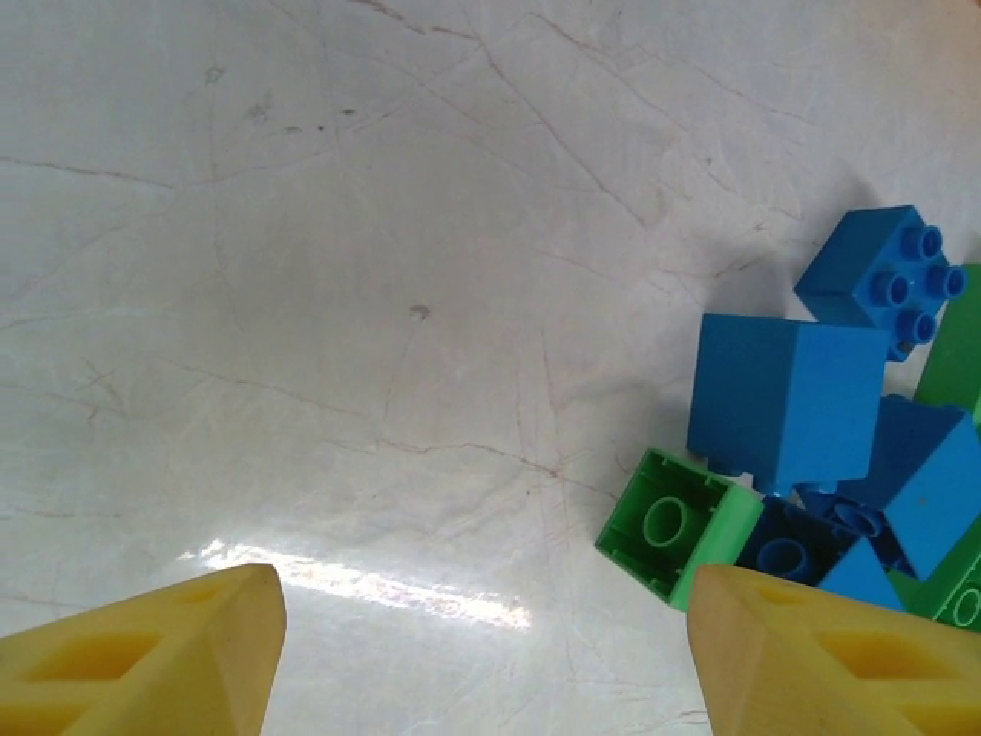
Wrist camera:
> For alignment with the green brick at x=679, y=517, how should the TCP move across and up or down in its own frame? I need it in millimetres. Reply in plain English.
The in-plane displacement from the gripper axis to the green brick at x=679, y=517 amounts to 49 mm right and 26 mm down.
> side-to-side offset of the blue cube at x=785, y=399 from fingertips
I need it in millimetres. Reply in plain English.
The lateral shift required before the jaws line up with the blue cube at x=785, y=399 is 70 mm right.
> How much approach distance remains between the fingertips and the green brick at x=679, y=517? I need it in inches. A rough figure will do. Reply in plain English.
Along the gripper's pointing direction, the green brick at x=679, y=517 lies ahead of the fingertips by 2 in.
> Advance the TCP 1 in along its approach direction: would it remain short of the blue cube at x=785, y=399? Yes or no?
yes
